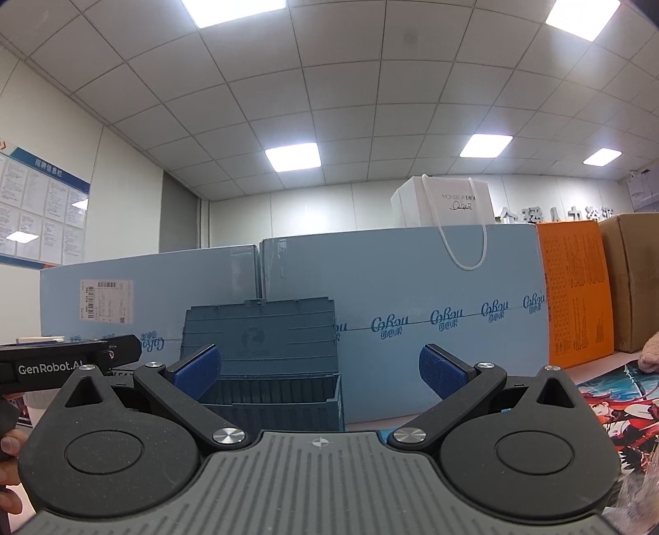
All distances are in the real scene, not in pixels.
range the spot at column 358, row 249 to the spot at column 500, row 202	443 cm
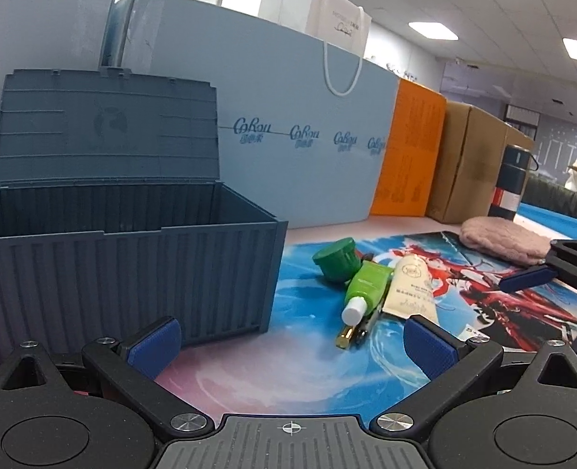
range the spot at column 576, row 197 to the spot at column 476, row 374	183 cm
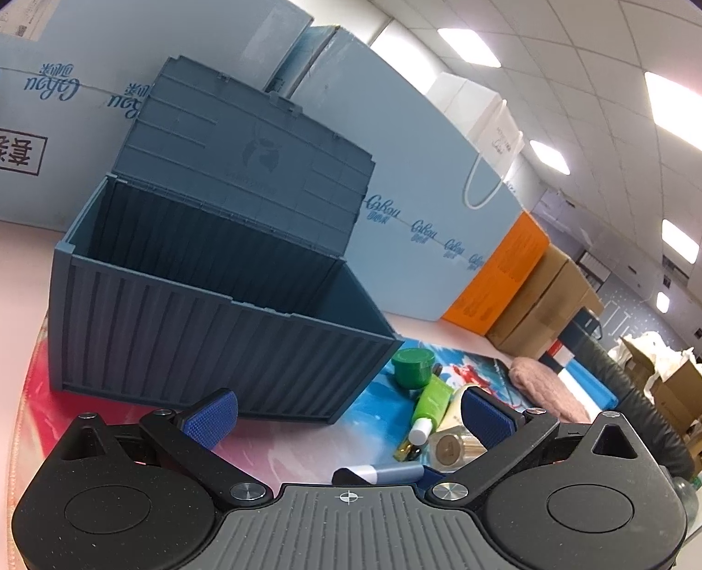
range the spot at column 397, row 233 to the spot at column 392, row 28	416 cm
